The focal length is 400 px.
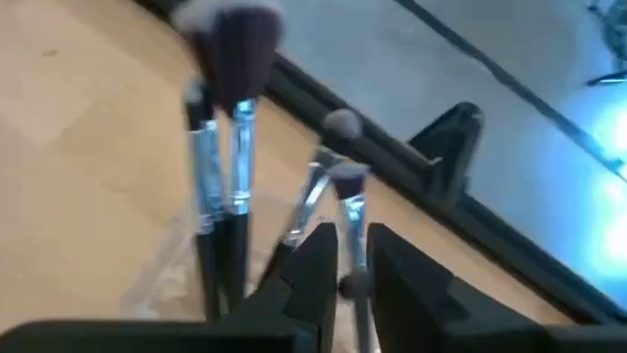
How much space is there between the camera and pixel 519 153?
1.631 meters

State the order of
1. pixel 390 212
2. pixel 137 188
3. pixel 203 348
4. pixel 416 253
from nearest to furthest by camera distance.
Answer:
pixel 203 348 → pixel 416 253 → pixel 137 188 → pixel 390 212

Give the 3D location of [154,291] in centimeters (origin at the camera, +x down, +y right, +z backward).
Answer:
(5.6, -7.7, -19.2)

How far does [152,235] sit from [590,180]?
79.35 inches

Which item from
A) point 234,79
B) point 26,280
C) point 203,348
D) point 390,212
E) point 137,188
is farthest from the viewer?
point 390,212

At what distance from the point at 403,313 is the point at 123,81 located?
20.8 cm

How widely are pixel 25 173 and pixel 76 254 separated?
0.155ft

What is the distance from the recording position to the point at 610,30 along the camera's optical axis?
2.132 m

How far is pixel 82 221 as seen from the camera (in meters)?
0.193

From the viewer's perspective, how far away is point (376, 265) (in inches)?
3.63

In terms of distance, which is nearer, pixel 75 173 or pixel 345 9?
pixel 75 173

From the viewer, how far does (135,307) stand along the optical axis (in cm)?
18.8

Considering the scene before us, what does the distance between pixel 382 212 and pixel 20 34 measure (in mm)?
227

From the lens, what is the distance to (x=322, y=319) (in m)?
0.061

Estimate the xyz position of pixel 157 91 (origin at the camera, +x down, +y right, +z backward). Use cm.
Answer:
(-4.9, -8.9, -22.8)

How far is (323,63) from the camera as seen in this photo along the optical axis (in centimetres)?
142.7

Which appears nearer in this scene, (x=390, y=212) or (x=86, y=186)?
(x=86, y=186)

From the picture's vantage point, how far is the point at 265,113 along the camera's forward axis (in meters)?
0.246

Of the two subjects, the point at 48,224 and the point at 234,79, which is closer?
the point at 234,79

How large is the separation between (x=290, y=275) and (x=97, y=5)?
0.234m

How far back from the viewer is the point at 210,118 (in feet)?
0.387

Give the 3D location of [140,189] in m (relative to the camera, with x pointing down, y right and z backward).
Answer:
(0.007, -0.090, -0.207)

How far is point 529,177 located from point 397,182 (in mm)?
1584
